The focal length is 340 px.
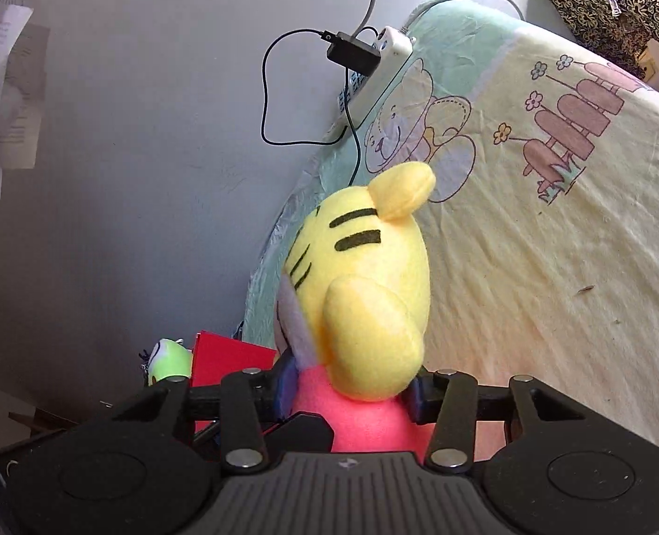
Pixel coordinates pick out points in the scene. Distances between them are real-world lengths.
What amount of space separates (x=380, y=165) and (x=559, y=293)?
11.93 inches

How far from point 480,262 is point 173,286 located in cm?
92.6

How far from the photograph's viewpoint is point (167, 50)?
49.1 cm

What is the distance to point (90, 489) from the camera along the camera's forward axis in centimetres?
3.9

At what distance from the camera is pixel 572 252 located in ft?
0.510

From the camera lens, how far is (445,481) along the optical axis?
0.049 metres

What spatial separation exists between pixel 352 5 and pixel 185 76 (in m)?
0.320

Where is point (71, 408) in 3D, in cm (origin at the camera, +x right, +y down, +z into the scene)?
(-194.3, 103.1, 192.4)

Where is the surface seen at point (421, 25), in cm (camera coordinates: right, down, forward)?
(13.2, -36.5, 42.2)

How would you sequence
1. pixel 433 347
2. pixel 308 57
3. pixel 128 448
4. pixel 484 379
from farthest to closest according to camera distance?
pixel 308 57 > pixel 433 347 > pixel 484 379 > pixel 128 448

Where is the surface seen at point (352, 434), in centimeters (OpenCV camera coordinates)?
(0.7, 5.3, 10.2)

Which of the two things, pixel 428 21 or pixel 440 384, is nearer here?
pixel 440 384

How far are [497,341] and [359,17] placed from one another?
53.9 centimetres

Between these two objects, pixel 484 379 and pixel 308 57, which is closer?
pixel 484 379

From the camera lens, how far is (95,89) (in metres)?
0.518

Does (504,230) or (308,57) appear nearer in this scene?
(504,230)

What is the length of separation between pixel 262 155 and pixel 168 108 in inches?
8.57

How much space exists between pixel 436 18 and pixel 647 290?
1.497 ft

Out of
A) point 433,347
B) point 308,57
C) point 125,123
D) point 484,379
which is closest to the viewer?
point 484,379

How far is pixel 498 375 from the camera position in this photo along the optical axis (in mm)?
178

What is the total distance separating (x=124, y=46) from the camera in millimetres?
468

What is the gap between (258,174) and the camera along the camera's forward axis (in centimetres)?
69.9

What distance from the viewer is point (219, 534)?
0.123 feet
